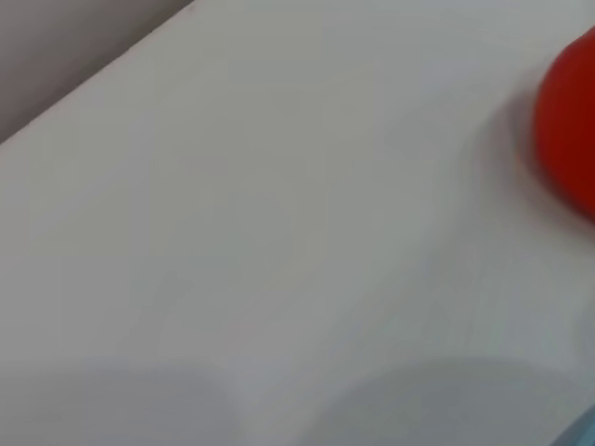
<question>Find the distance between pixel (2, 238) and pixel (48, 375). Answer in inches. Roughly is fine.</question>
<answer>Roughly 2 inches.</answer>
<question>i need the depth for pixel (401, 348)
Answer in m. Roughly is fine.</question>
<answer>Roughly 0.32 metres.</answer>
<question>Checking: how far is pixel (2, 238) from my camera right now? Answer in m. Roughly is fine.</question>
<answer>Roughly 0.33 metres from the viewpoint.</answer>
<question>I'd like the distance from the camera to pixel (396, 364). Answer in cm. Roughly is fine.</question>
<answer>It's 32 centimetres away.</answer>
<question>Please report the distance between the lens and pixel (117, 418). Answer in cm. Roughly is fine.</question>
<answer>Close to 30 centimetres.</answer>
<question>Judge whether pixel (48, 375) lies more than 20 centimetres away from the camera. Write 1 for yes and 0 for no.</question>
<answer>1</answer>
